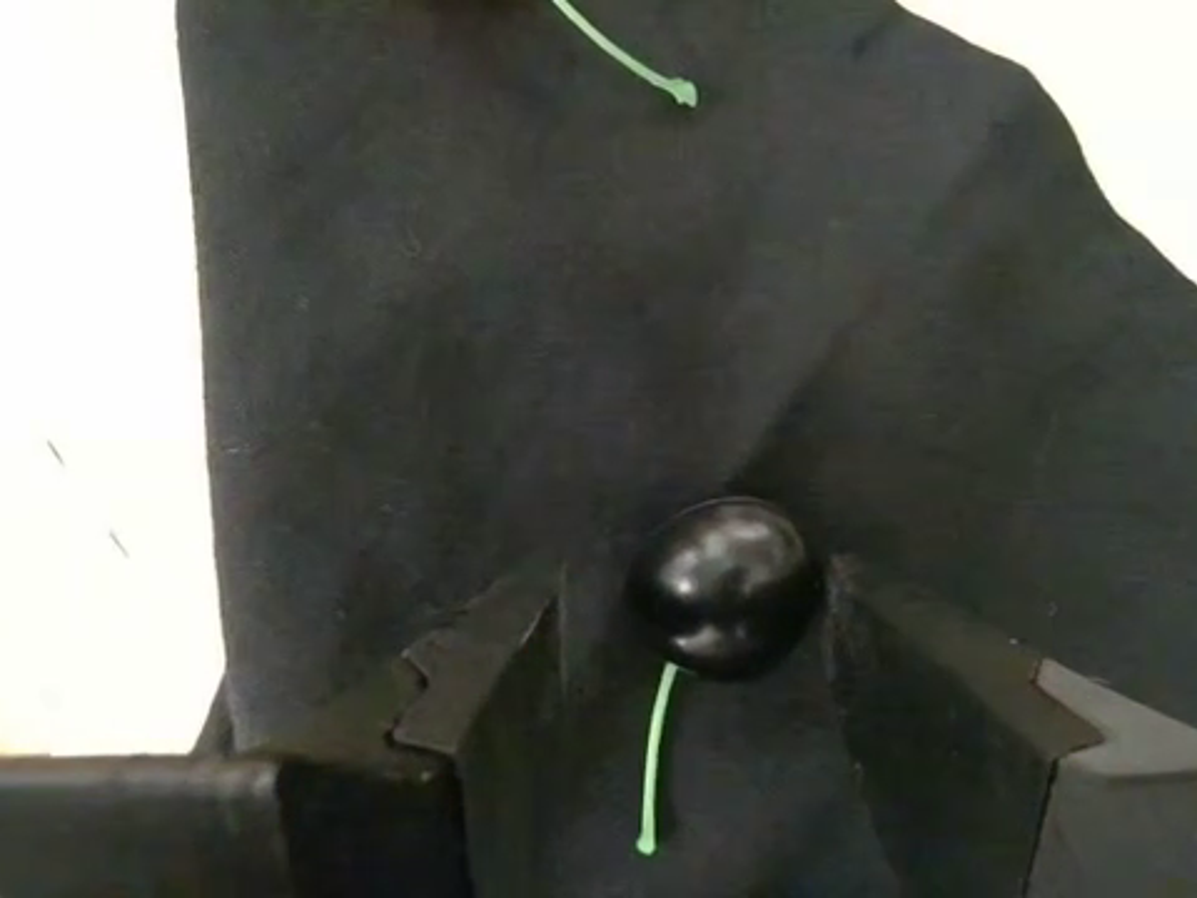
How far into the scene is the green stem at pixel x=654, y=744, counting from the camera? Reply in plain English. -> About 12.0 cm.
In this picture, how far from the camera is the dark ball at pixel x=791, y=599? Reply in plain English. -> 10.6 cm, roughly.
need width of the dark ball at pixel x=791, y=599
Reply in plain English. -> That'd be about 2.4 cm.
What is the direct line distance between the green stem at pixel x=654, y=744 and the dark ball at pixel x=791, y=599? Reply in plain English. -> Roughly 3.3 cm.
